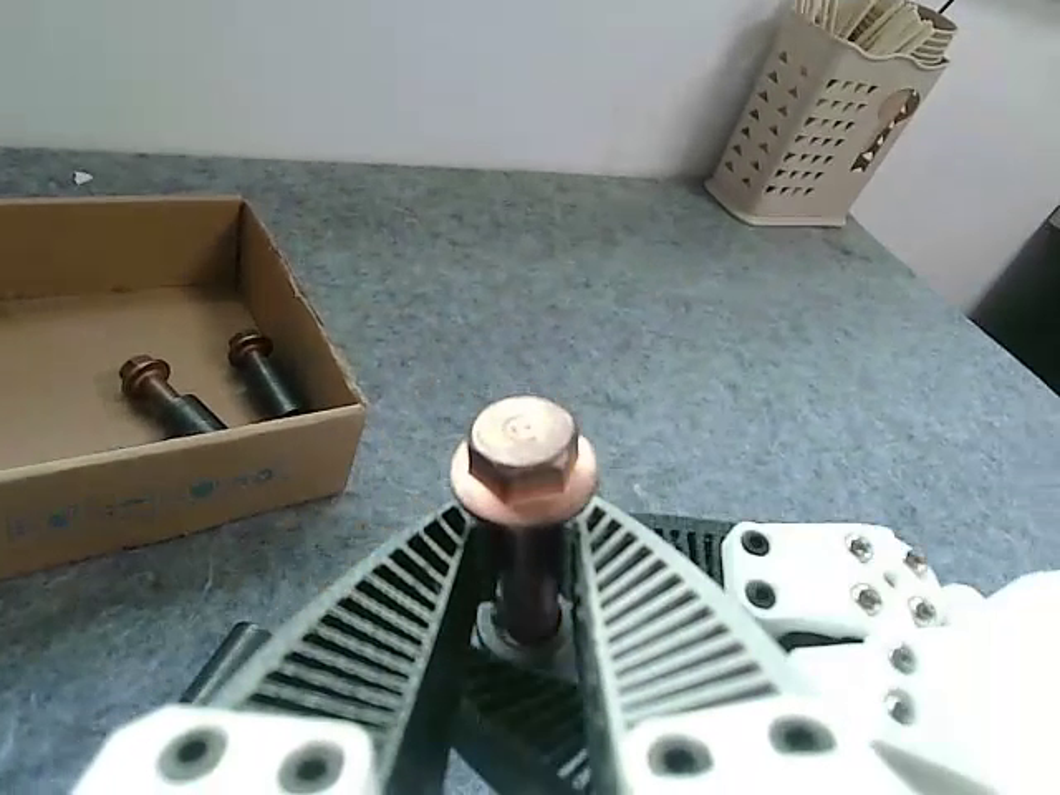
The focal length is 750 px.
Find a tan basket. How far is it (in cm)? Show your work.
Position in the image: (830, 106)
Edge pixels: (779, 224), (860, 52)
Size in pixels = sqrt((860 - 779)^2 + (224 - 52)^2) = 190 px
Actual size ≈ 15.7 cm
Distance = focal length * actual size / size in pixels = 750 * 15.7 / 190 = 62.0 cm
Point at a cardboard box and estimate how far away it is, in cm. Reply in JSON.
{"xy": [108, 280], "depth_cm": 35.1}
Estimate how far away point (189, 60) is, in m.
0.43
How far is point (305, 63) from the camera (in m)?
0.47
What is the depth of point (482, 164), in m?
0.59
